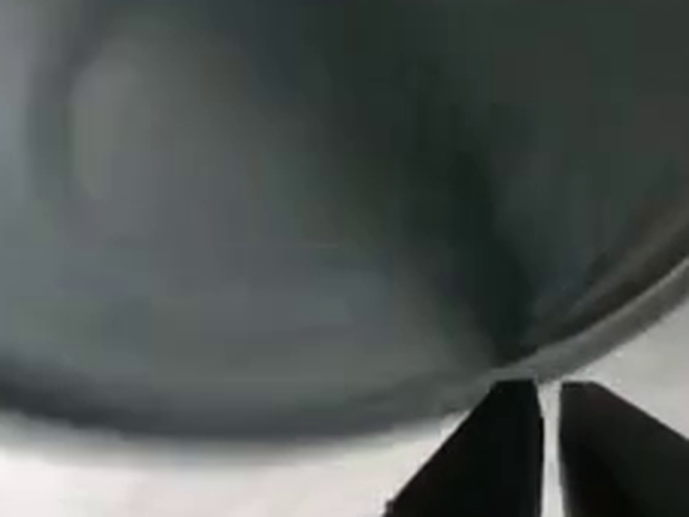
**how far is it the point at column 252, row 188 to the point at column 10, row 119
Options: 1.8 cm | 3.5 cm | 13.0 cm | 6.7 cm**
3.5 cm

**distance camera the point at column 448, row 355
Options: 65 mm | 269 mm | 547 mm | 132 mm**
132 mm

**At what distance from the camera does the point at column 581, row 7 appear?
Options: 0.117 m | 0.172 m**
0.117 m

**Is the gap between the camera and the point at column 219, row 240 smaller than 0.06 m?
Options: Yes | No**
No

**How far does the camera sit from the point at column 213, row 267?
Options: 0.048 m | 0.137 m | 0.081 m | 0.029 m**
0.137 m

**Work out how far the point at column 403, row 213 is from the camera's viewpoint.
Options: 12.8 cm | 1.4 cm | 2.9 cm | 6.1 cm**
12.8 cm

